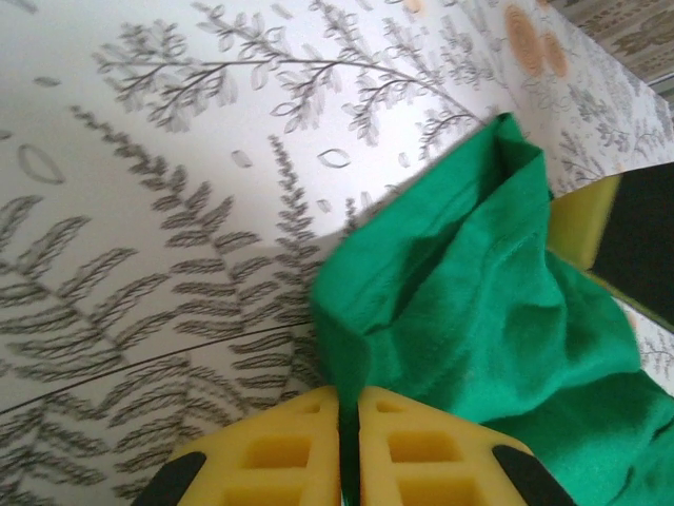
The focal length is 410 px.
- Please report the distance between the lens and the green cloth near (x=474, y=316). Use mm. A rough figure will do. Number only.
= 126
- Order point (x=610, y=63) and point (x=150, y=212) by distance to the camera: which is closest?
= point (x=150, y=212)
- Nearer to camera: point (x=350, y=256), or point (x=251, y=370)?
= point (x=251, y=370)
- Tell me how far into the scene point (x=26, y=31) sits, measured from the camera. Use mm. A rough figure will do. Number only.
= 74
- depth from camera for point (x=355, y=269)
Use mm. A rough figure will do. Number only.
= 114
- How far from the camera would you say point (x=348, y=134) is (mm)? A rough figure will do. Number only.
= 123
